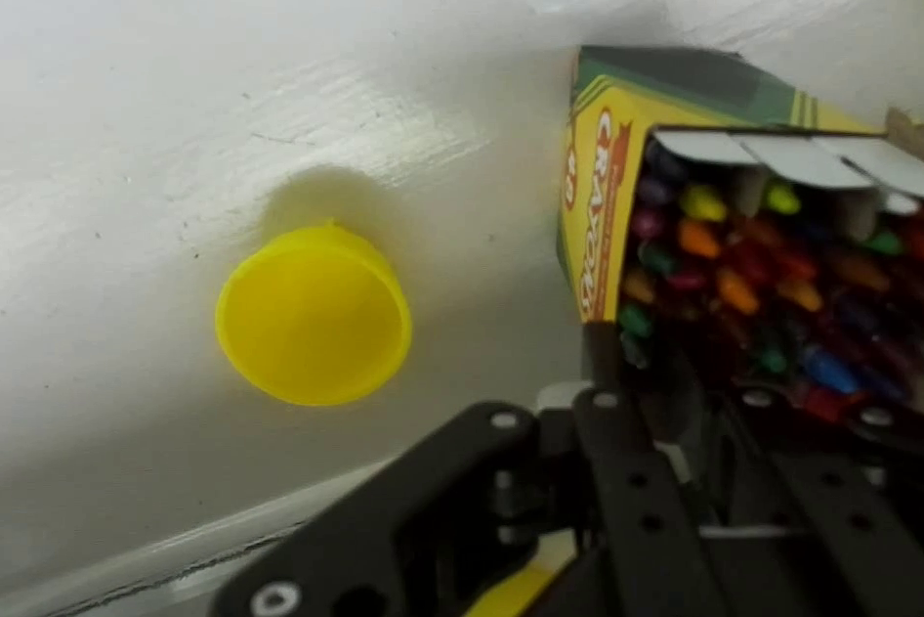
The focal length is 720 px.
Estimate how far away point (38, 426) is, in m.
0.27
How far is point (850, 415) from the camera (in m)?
0.12
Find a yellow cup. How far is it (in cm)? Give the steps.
Position in the image: (315, 318)
Opposite edges: (241, 376), (390, 266)
Span in pixels = √((390 − 241)² + (376 − 266)²) = 185 px
Real span ≈ 6.1 cm
Depth = focal length × real span / span in pixels = 720 × 6.1 / 185 = 23.7 cm
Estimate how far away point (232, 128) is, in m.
0.23
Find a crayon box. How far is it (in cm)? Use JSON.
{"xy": [601, 202], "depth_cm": 19.1}
